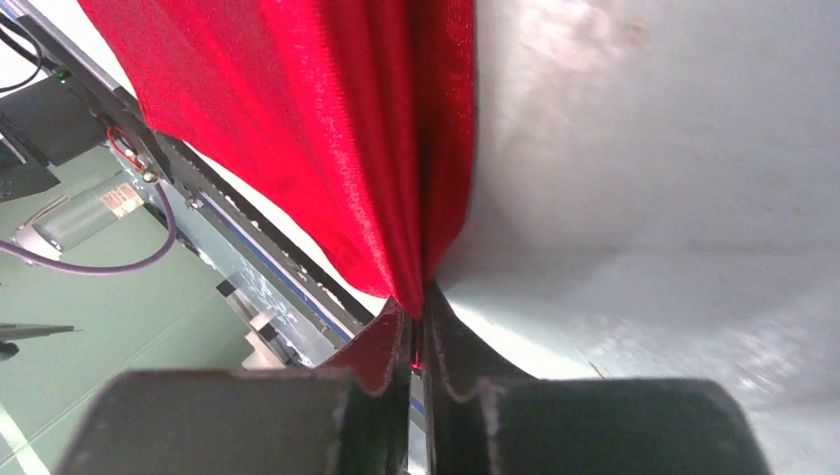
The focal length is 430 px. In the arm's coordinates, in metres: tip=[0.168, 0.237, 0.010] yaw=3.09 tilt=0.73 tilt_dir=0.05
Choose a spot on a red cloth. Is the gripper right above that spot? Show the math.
Red cloth: at (313, 71)
Spot straight below the gripper: (422, 282)
Error right in the picture ~ -0.014 m
Error up in the picture ~ 0.084 m
Picture right, in the arm's axes = (cos(yaw), sin(yaw)) = (cos(3.09), sin(3.09)) = (-0.999, 0.052)
Picture up, in the arm's axes = (-sin(yaw), cos(yaw)) = (-0.052, -0.999)
Move = error right * picture right + error up * picture up = -0.014 * (-0.999, 0.052) + 0.084 * (-0.052, -0.999) = (0.010, -0.085) m
Target = tip + move = (0.168, 0.237) + (0.010, -0.085) = (0.178, 0.152) m
Length of the move = sqrt(0.010**2 + (-0.085)**2) = 0.086 m
Lined up (within 0.02 m)? 0.086 >= 0.02, so no
